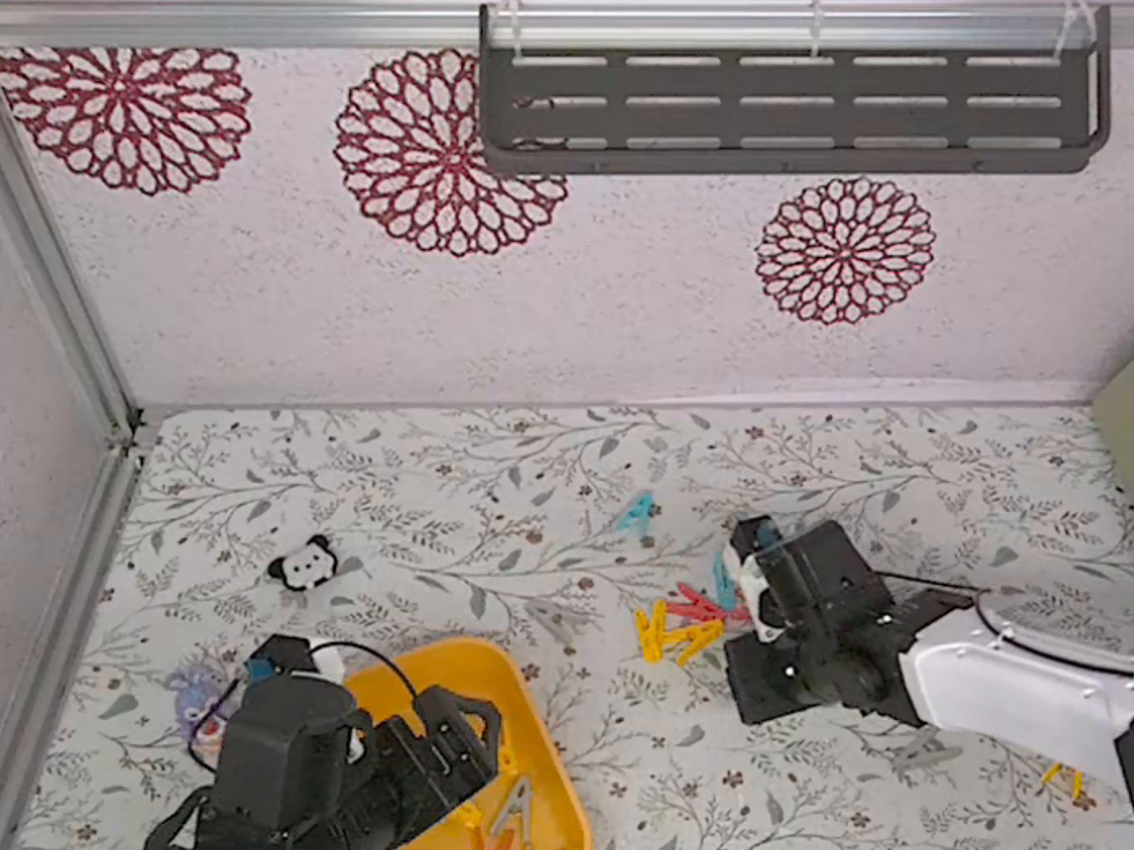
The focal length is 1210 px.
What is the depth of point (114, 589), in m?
1.11
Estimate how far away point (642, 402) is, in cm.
125.8
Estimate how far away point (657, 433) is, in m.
1.23
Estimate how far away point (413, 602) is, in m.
1.09
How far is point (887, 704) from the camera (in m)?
0.73
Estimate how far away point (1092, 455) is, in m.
1.20
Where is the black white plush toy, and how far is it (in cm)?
(301, 568), 109.0 cm
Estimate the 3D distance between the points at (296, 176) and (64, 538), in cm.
43.0
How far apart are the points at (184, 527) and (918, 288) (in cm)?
74.7
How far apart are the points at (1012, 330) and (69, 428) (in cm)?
95.0
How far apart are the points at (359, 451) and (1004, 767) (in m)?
0.68
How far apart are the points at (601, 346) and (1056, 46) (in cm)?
50.0
